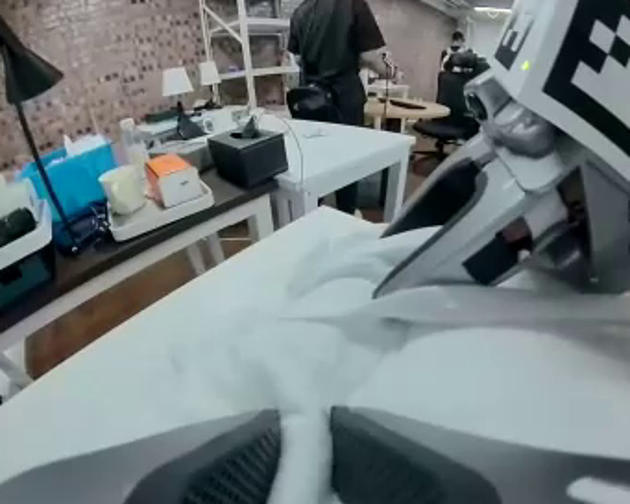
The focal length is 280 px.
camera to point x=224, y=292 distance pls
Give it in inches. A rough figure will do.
Point x=224, y=292 sits about 14 inches away.
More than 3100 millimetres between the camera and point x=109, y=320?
No
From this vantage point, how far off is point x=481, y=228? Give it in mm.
It's about 119 millimetres away.
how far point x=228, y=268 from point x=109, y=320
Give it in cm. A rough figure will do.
About 139 centimetres.
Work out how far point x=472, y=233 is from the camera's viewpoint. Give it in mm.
Looks like 122 millimetres.
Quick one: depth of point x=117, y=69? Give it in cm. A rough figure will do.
Roughly 179 centimetres.
